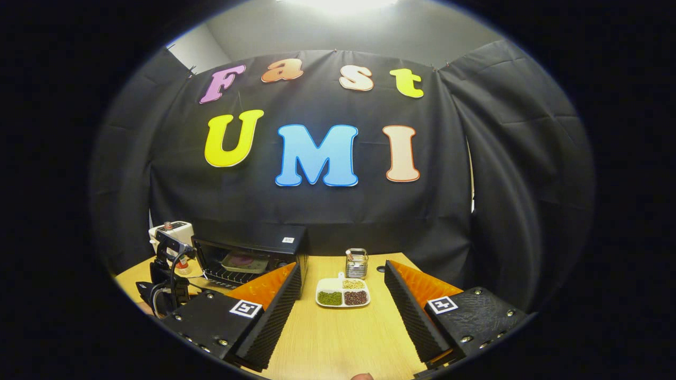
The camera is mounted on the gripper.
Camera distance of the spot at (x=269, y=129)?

~65.4 centimetres

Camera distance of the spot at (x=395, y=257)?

~66.6 centimetres

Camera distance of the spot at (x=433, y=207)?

~71.1 centimetres

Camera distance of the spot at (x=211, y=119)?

~62.5 centimetres

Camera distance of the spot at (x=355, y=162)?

~67.9 centimetres

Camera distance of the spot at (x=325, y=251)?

~67.7 centimetres

